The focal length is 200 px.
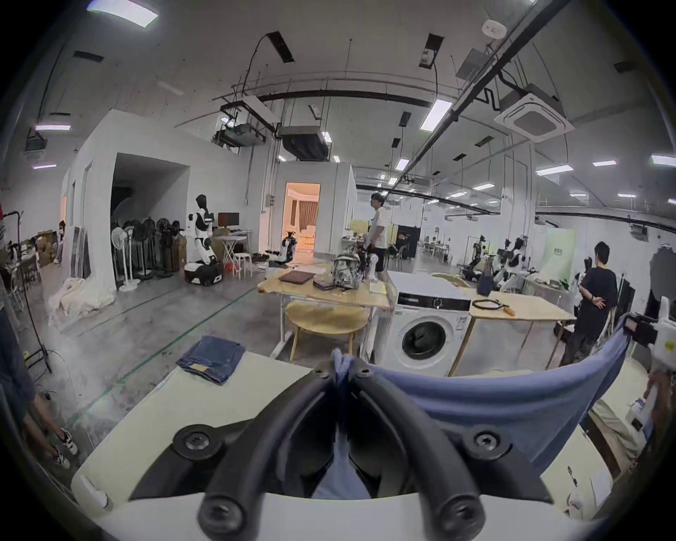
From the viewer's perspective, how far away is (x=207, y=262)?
3088 millimetres

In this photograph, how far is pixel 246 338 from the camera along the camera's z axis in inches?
76.08

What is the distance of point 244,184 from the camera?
5.350 metres

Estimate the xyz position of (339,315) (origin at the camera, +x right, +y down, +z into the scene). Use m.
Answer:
(0.015, 0.406, 1.817)

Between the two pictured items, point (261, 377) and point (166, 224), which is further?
point (166, 224)

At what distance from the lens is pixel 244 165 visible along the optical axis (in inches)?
204.89

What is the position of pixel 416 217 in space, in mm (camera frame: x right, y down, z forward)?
(3260, -2241, 7754)

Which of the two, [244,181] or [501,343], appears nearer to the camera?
[501,343]

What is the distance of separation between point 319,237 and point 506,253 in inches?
209.83

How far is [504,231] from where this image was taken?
5.100 meters

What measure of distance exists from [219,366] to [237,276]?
3504mm

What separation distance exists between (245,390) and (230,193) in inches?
225.54

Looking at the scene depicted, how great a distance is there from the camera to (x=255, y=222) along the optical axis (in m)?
5.608

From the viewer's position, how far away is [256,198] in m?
5.459

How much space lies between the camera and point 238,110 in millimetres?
3476

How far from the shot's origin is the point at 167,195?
3554 mm

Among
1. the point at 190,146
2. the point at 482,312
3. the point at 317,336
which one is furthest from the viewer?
the point at 190,146

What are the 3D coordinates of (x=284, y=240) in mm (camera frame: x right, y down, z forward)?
(-947, -548, 3439)

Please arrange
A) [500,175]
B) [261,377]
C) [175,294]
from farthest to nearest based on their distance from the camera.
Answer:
[500,175] → [175,294] → [261,377]

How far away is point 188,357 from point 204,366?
0.114 meters

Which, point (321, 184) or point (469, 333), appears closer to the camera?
point (469, 333)

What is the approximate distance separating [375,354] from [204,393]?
1417 millimetres

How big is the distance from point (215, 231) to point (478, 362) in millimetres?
5652
